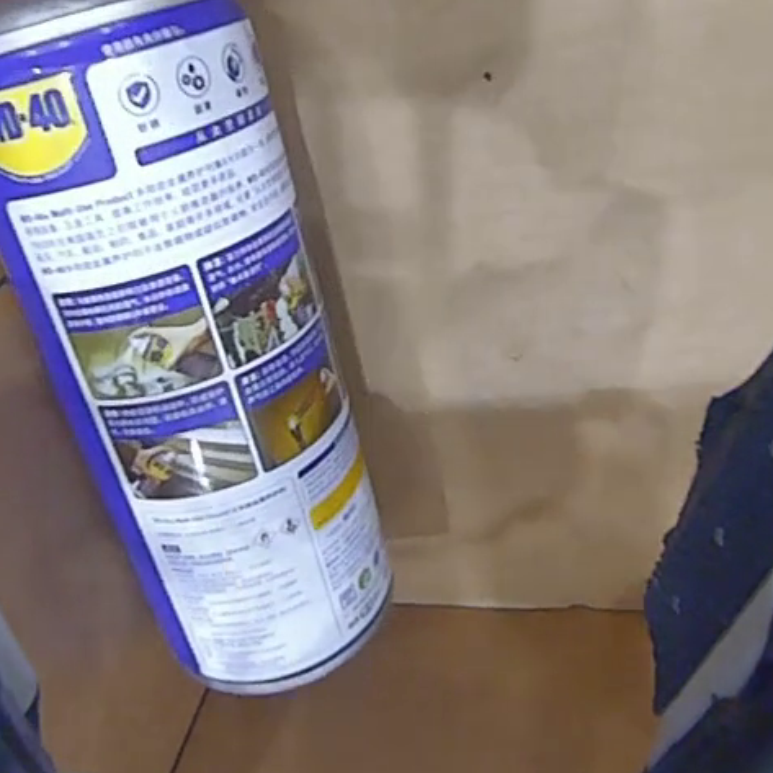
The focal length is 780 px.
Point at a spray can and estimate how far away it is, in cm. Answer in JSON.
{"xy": [170, 312], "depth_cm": 14.7}
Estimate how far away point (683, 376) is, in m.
0.20
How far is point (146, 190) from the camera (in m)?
0.14
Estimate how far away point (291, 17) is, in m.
0.18
